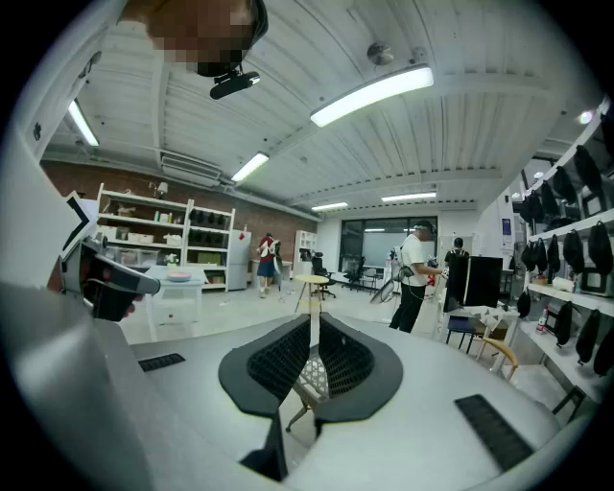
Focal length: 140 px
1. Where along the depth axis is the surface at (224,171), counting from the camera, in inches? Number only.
116.2
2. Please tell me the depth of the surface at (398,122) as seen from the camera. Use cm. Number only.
138.3
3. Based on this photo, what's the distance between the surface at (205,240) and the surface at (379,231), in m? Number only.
5.224
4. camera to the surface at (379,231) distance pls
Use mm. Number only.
4889
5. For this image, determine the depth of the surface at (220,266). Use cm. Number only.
317.6
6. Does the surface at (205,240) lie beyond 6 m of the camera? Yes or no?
no
